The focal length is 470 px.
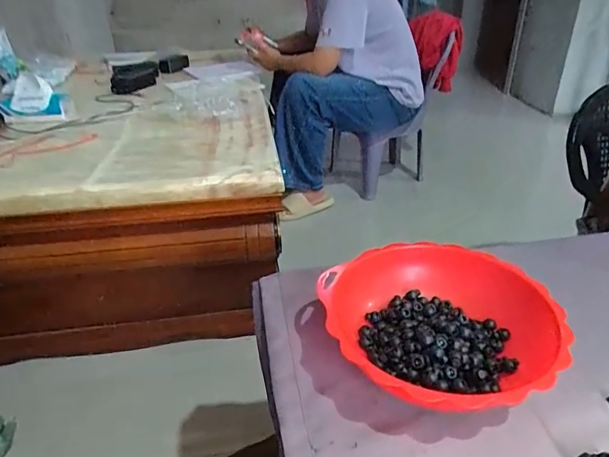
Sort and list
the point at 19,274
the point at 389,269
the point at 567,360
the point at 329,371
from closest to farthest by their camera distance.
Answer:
the point at 567,360 < the point at 329,371 < the point at 389,269 < the point at 19,274

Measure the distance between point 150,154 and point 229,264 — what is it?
1.188 ft

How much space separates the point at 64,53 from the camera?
89.03 inches

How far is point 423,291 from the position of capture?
1.922 feet

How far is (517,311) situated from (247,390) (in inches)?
37.19

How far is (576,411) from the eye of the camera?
0.461 m

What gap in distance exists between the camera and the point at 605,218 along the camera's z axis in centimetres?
99.0

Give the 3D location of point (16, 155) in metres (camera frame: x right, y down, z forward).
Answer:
(-0.710, -0.179, 1.198)

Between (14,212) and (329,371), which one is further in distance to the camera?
(14,212)

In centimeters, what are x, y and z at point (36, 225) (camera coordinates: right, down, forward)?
(-60.3, -0.7, 109.4)

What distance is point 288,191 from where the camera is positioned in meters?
1.956

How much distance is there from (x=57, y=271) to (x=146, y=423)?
19.13 inches

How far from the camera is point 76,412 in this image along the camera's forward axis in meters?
1.294

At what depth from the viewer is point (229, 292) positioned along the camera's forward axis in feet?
4.156

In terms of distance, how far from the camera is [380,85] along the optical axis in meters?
1.815

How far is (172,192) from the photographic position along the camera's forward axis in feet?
3.506

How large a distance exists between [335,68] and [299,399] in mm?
1452

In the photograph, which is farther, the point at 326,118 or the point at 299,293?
the point at 326,118

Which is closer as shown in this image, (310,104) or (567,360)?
(567,360)

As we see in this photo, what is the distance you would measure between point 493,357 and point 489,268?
10.9 centimetres

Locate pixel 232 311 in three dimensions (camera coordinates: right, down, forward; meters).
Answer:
(-0.198, 0.229, 1.308)

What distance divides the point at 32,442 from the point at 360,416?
1162 mm

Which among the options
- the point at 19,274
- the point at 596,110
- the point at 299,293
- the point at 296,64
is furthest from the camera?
the point at 296,64
